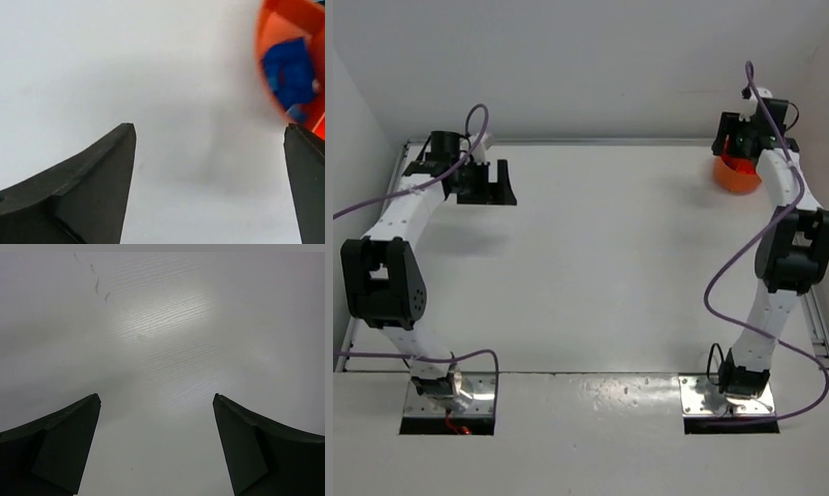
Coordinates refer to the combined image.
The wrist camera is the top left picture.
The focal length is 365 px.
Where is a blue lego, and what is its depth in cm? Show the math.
Pixel: (288, 72)
Opposite edges: (270, 88), (314, 75)
Size in the image = sqrt((314 - 270)**2 + (88 - 75)**2) = 46 px
Physical size ~ 3.4 cm
Distance from the camera = focal length * physical size / size in the image = 365 * 3.4 / 46 = 27.0 cm
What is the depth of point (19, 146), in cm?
34.0
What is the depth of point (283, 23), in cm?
29.7
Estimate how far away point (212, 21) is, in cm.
33.3
